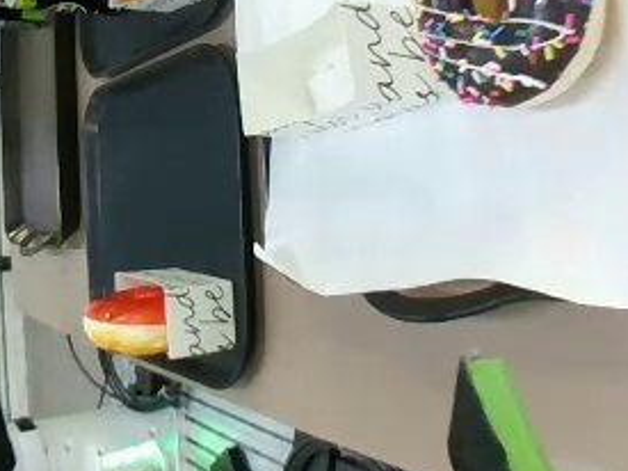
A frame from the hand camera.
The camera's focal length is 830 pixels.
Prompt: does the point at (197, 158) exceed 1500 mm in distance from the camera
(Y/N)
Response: N

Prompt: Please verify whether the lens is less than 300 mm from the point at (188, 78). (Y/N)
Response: N

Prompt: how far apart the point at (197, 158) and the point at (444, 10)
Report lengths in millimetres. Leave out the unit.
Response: 342

